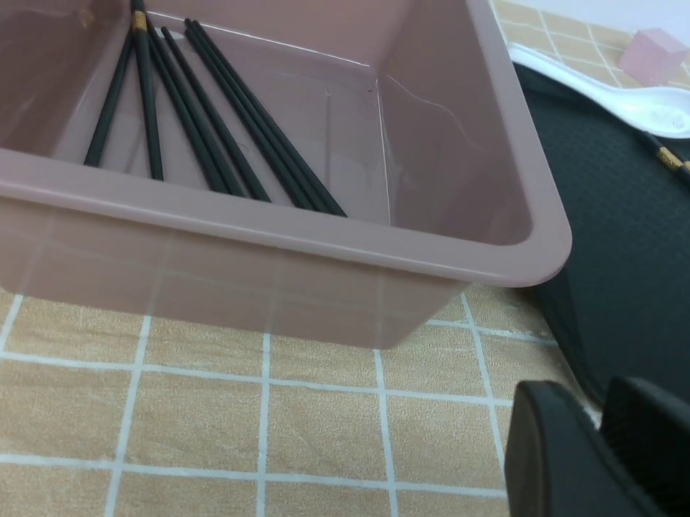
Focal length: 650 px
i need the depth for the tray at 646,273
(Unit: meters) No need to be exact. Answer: 0.37
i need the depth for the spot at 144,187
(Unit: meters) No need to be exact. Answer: 0.18
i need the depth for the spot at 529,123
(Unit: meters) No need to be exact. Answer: 0.27
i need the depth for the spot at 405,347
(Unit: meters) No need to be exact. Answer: 0.29
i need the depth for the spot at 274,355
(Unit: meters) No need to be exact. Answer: 0.26
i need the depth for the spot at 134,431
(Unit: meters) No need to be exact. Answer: 0.22
